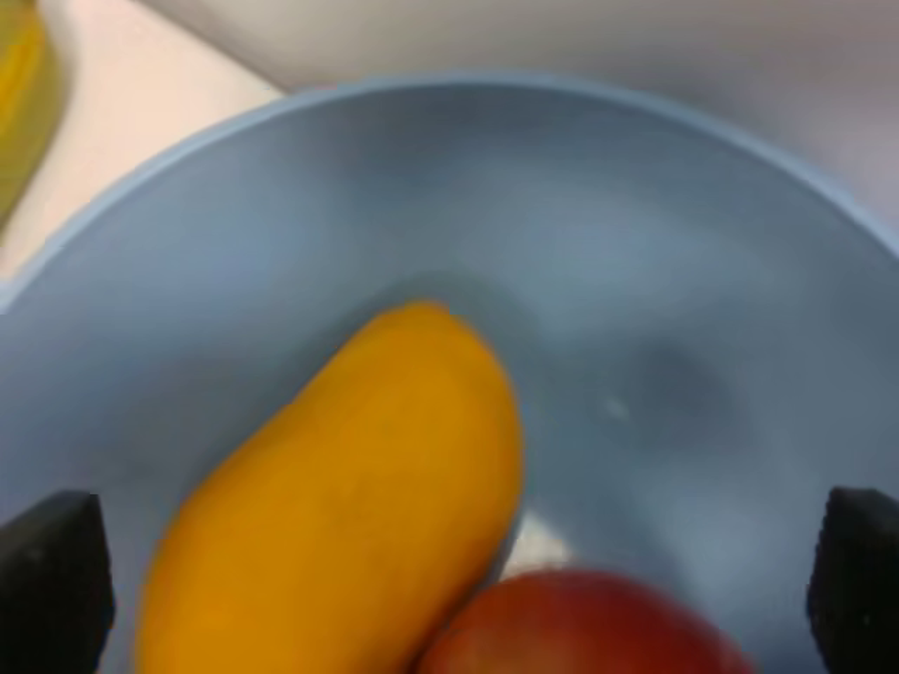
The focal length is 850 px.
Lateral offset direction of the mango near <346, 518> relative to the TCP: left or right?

To center on the mango near <346, 518>, the arm must translate left.

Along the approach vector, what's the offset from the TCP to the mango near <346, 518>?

Along the tool axis, the mango near <346, 518> sits beyond the tool tip by 4.2 centimetres.

